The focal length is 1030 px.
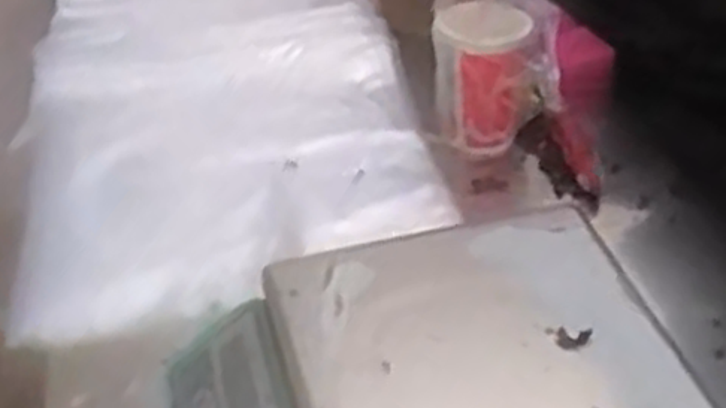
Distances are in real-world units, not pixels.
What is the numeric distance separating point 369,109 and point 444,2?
0.430 feet

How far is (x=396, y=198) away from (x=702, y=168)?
0.834 ft

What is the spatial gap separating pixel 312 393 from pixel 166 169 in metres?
0.41

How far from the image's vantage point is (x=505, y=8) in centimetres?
90.8

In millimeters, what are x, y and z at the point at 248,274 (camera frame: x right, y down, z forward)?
(-93, 57, 839)

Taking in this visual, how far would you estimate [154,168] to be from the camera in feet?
3.17

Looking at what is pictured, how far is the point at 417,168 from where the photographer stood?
923 millimetres

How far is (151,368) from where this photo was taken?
30.32 inches

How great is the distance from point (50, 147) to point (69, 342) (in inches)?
11.03

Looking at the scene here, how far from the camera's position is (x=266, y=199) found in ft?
2.96

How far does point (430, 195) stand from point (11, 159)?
3.035 feet

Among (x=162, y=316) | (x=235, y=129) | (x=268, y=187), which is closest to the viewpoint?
(x=162, y=316)

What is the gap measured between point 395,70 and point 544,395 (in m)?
0.52

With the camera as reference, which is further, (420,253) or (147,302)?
(147,302)

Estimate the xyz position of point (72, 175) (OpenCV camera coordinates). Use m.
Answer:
(-0.276, -0.027, 0.973)

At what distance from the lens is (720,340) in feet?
2.55

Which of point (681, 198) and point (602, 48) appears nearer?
point (681, 198)

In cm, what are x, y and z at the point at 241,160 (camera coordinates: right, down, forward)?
(-11.3, -4.0, 95.3)

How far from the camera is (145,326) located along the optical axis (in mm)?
809

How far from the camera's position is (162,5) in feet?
3.96

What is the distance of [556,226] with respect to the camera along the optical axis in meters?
0.73

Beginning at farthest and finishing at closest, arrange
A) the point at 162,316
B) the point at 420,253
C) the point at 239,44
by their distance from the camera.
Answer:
1. the point at 239,44
2. the point at 162,316
3. the point at 420,253

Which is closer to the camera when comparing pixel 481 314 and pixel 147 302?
pixel 481 314
